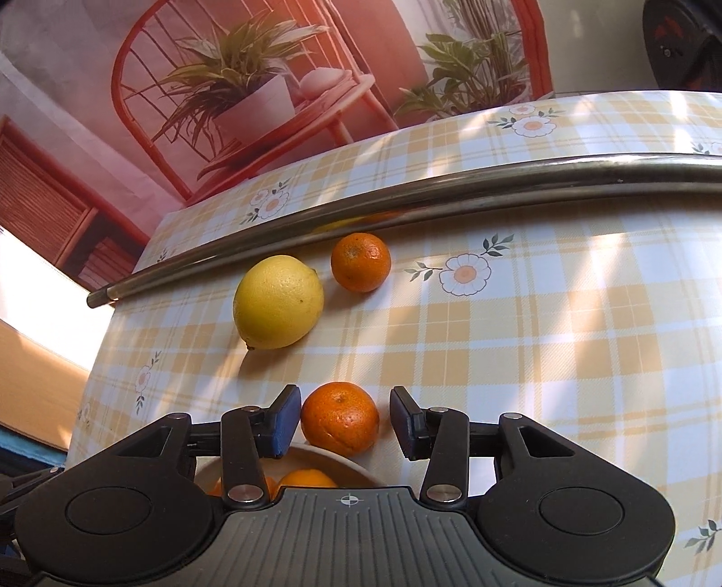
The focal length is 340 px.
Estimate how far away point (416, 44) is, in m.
0.480
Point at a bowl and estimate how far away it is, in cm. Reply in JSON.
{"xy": [344, 471], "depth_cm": 13.8}
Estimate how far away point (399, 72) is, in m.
0.520
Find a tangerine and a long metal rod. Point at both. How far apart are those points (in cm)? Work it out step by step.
Tangerine: at (359, 258), depth ≈ 19.7 cm
Long metal rod: at (592, 176), depth ≈ 14.6 cm
Difference across the image ≈ 14.5 cm
Depth difference = 19.7 − 14.6 = 5.1 cm
Distance = √(difference across the image² + depth difference²) = √(14.5² + 5.1²) = 15.4 cm
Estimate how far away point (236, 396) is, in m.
0.228
